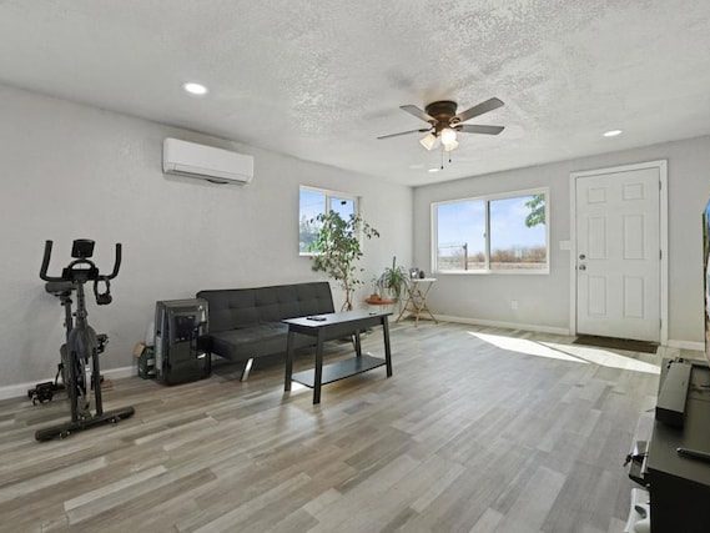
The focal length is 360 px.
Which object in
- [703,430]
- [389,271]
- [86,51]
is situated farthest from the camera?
[389,271]

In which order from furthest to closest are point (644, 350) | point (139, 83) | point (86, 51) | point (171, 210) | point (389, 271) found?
point (389, 271)
point (644, 350)
point (171, 210)
point (139, 83)
point (86, 51)

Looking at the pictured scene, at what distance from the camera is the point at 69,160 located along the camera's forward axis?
2973 millimetres

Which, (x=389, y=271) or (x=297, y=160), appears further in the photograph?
(x=389, y=271)

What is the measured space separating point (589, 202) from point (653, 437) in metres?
4.63

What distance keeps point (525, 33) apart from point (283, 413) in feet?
9.45

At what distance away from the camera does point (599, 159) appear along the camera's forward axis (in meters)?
4.86

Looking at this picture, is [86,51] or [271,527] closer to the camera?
[271,527]

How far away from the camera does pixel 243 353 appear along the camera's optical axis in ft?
10.3

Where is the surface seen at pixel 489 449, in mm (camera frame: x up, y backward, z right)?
(-1029, -2075, 751)

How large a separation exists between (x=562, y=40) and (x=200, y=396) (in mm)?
3539

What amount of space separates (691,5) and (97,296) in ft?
13.0

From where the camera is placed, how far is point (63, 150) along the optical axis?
2.94 meters

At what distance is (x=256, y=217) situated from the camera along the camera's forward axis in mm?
4318

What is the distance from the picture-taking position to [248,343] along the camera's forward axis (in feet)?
10.4

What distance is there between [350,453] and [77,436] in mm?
1668

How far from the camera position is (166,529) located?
1406 mm

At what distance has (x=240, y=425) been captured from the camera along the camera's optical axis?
2.33m

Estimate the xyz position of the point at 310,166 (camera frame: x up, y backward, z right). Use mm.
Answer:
(1375, -4972, -628)

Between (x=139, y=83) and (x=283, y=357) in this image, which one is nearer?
(x=139, y=83)

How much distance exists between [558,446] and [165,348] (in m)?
2.98

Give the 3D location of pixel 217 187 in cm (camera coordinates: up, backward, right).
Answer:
(87, -395, -153)

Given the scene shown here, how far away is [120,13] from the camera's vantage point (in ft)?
6.39
